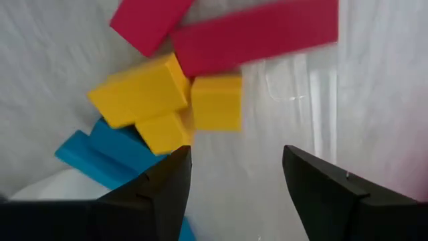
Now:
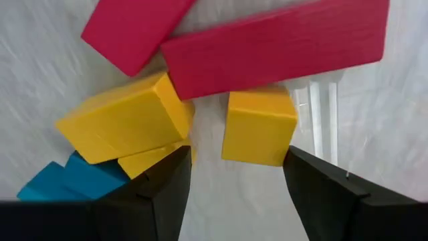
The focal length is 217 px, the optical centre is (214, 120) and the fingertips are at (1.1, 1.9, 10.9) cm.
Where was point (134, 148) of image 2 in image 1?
[149, 113]
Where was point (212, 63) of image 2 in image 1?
[210, 46]
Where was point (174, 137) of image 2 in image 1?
[181, 105]
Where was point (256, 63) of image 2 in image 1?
[244, 45]
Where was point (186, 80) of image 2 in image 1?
[190, 59]
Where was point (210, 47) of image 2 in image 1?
[209, 34]
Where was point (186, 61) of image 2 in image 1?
[190, 44]
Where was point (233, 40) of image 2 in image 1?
[226, 28]
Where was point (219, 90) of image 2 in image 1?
[215, 66]
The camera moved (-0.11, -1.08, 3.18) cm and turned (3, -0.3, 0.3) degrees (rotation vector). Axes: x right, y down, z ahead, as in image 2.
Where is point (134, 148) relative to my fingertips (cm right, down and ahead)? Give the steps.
Same point in image 1: (149, 113)
Lens distortion: small
Without the rotation = (149, 113) rotated by (-3, 0.3, -0.3) degrees = (150, 125)
Disparity in y = 125 - 148 = -23 px
Pixels from centre = 125 - 120 = 5 px
Depth = (focal length * move down - pixels from centre * move ahead) / disparity = (217 * (-1.08) - 5 * 3.18) / (-23) = (-234.36 - 15.9) / (-23) = -250.26 / (-23) = 10.9 cm
Right of the camera = (x - centre x) * depth / focal length = (134 - 214) * 10.9 / 217 = -4.0 cm
Down from the camera = (y - centre y) * depth / focal length = (148 - 120) * 10.9 / 217 = 1.4 cm
From the fingertips = (right, down, depth) - fingertips = (-4.0, 1.4, 10.9) - (1.1, 1.9, 10.9) = (-5.1, -0.5, 0.0) cm
If I closed now, would that point be between the fingertips? no
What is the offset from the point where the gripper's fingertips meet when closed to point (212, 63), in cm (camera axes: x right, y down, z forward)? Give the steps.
Same point in image 1: (210, 46)
Lens distortion: small
Without the rotation = (210, 46) rotated by (-3, 0.3, -0.3) degrees = (211, 58)
Disparity in y = 58 - 63 = -5 px, too small to triangulate
Estimated depth: about 9.7 cm
Right of the camera = (x - centre x) * depth / focal length = (212 - 214) * 9.7 / 217 = -0.1 cm
Down from the camera = (y - centre y) * depth / focal length = (63 - 120) * 9.7 / 217 = -2.5 cm
From the fingertips = (right, down, depth) - fingertips = (-0.1, -2.5, 9.7) - (1.1, 1.9, 10.9) = (-1.2, -4.4, -1.2) cm
If I closed now, would that point be between the fingertips? no
